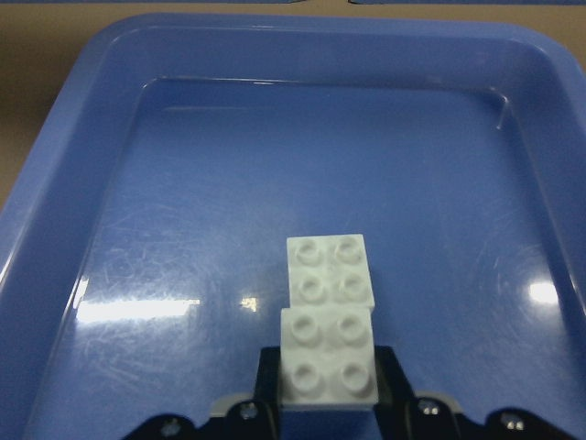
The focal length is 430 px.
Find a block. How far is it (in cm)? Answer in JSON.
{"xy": [328, 265], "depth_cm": 16.8}
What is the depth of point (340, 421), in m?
0.15
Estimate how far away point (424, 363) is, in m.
0.17
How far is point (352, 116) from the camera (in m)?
0.24
